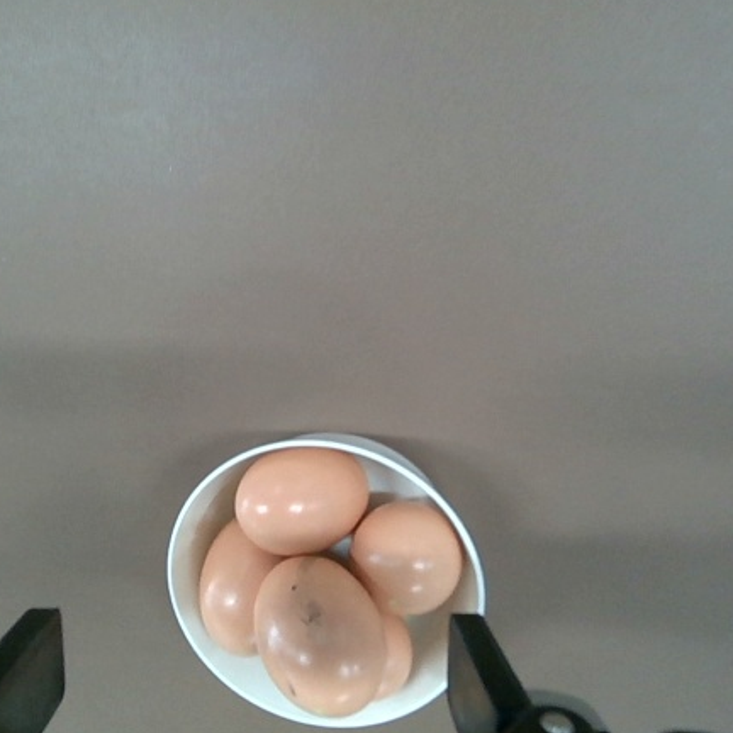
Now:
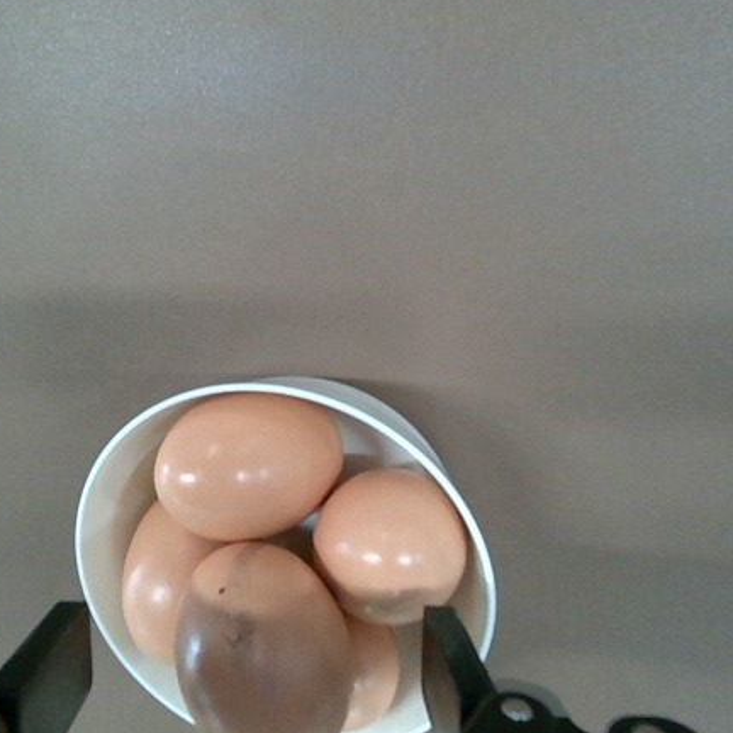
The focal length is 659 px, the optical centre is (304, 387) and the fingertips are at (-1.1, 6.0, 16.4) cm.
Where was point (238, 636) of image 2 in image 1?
[310, 618]
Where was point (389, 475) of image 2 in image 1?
[405, 506]
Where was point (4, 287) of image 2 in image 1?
[97, 360]
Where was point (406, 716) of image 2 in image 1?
[418, 689]
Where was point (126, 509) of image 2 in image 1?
[201, 535]
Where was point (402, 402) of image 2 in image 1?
[413, 452]
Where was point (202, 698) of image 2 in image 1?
[282, 665]
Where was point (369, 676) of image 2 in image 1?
[392, 656]
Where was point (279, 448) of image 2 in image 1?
[325, 487]
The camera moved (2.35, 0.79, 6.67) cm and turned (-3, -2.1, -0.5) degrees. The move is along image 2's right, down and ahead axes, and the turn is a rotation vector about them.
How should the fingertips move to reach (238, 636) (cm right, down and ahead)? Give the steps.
Match in image 1: (310, 618)
Lens distortion: small
With the camera's turn undone = (310, 618) rotated by (3, 2.1, 0.5) degrees = (332, 580)
Shift in x = 332 − 238 = 94 px
Pixels from centre = 332 − 304 = 28 px
Depth = (focal length × move right − pixels from centre × move ahead) ÷ shift = (659 × 2.35 − 28 × 6.67) ÷ 94 = (1548.65 − 186.76) ÷ 94 = 1361.89 ÷ 94 = 14.5 cm
Right of the camera = (x − centre x) × depth ÷ focal length = (238 − 304) × 14.5 ÷ 659 = -1.5 cm
Down from the camera = (y − centre y) × depth ÷ focal length = (636 − 387) × 14.5 ÷ 659 = 5.5 cm
From the fingertips = (right, down, depth) − fingertips = (-1.5, 5.5, 14.5) − (-1.1, 6.0, 16.4) = (-0.4, -0.5, -1.9) cm
Between the fingers? yes
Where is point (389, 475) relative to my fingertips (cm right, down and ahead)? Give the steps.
Match in image 1: (405, 506)
Lens distortion: small
With the camera's turn undone = (405, 506) rotated by (3, 2.1, 0.5) degrees = (428, 472)
Shift in x = 428 − 389 = 39 px
Pixels from centre = 428 − 304 = 124 px
Depth = (focal length × move right − pixels from centre × move ahead) ÷ shift = (659 × 2.35 − 124 × 6.67) ÷ 39 = (1548.65 − 827.08) ÷ 39 = 721.57 ÷ 39 = 18.5 cm
Right of the camera = (x − centre x) × depth ÷ focal length = (389 − 304) × 18.5 ÷ 659 = 2.4 cm
Down from the camera = (y − centre y) × depth ÷ focal length = (475 − 387) × 18.5 ÷ 659 = 2.5 cm
From the fingertips = (right, down, depth) − fingertips = (2.4, 2.5, 18.5) − (-1.1, 6.0, 16.4) = (3.5, -3.5, 2.1) cm
Between the fingers? no
